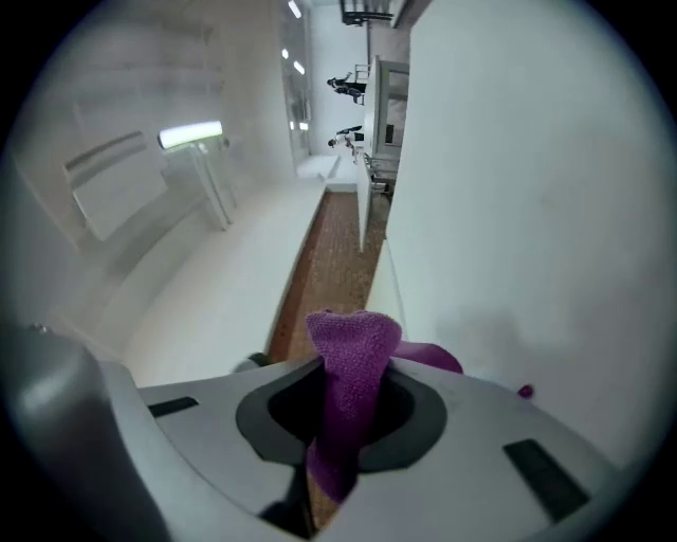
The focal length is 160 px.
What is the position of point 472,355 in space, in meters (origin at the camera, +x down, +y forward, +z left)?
(0.091, 0.140, -0.145)

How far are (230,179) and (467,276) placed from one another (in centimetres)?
361.6

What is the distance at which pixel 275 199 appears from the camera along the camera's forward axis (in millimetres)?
2725

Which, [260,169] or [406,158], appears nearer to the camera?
[406,158]

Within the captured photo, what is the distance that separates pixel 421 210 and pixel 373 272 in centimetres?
142.9

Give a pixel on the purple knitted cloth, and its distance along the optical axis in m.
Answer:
[355, 349], 0.078 m

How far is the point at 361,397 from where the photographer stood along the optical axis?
0.069m

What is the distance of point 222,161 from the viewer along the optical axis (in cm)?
209.5

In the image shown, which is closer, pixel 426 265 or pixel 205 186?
pixel 426 265

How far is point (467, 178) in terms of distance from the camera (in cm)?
14.9

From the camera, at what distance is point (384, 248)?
1.721ft

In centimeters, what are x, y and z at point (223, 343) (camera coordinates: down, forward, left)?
(53.0, 100.9, 92.6)

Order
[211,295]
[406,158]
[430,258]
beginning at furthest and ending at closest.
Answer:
1. [211,295]
2. [406,158]
3. [430,258]

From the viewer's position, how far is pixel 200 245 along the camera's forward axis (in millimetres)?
1874

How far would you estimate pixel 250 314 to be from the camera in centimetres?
119.3

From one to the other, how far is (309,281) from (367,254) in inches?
29.94

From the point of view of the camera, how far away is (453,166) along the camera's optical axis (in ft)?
0.559

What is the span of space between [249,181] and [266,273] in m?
2.792
